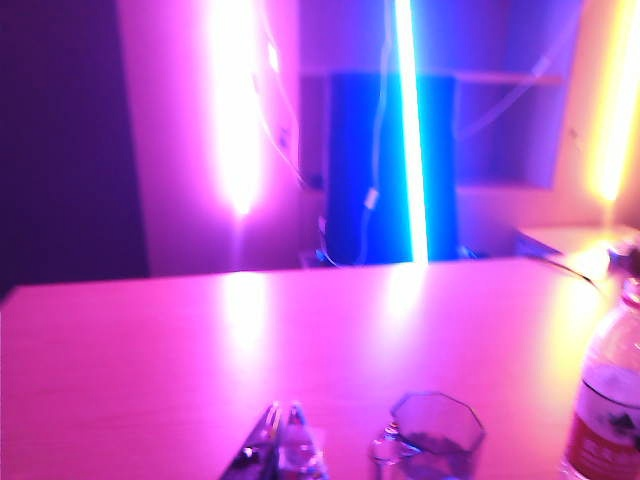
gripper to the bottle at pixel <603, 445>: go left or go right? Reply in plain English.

Measured against the claw, the bottle at pixel <603, 445> lies right.

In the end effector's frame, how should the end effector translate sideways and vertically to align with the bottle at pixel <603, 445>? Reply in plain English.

In the gripper's frame, pointing the fingers straight at the bottle at pixel <603, 445> calls for a shift of 25.3cm right and 27.8cm down.

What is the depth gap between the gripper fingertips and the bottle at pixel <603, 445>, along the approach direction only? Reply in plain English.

Projected onto the approach axis, the distance from the fingertips to the bottle at pixel <603, 445> comes to 20.5cm.

